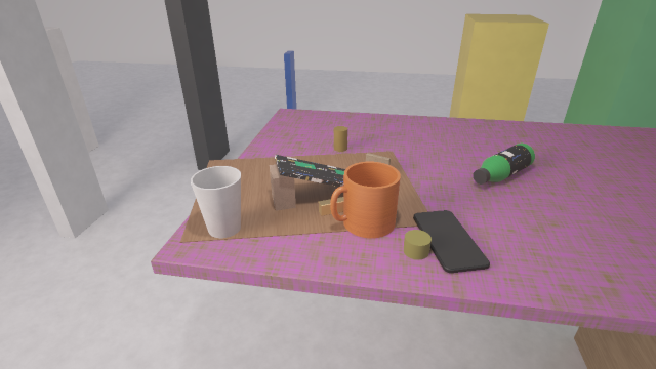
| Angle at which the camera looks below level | 30° |
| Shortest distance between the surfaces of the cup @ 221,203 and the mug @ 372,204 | 6 inches |
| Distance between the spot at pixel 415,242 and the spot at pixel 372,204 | 3 inches |
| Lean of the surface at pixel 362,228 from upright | 1° |
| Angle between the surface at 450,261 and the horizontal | 1° |
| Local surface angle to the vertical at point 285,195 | 0° |
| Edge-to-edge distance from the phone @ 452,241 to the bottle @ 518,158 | 5 inches |
